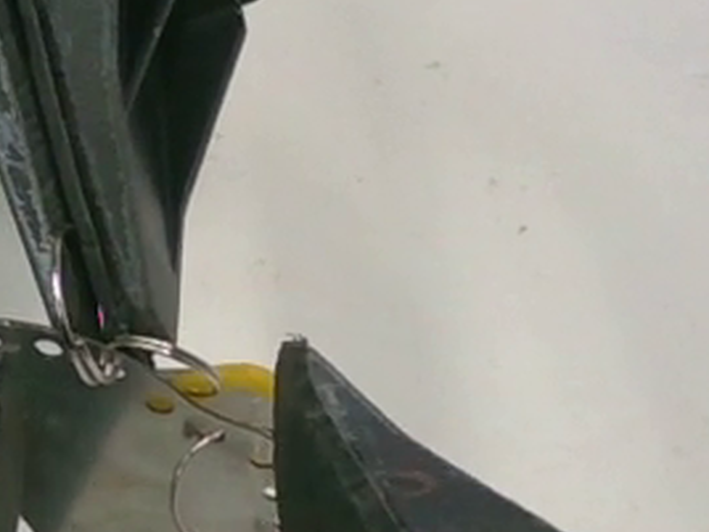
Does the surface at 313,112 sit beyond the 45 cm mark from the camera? Yes.
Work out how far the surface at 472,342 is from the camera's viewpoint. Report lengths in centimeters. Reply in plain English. It's about 53.5 cm away.
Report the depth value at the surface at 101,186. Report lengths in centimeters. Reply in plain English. The depth is 16.2 cm.
